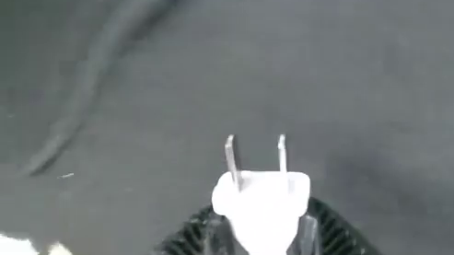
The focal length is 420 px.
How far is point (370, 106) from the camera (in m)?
0.14
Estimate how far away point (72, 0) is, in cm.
13.6
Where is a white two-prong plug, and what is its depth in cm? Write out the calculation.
Pixel: (262, 204)
Edge pixels: (212, 197), (299, 220)
Apparent size = sqrt((299 - 212)**2 + (220 - 197)**2) = 90 px
Physical size ~ 2.7 cm
Distance = focal length * physical size / apparent size = 420 * 2.7 / 90 = 12.6 cm
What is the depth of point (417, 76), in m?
0.14
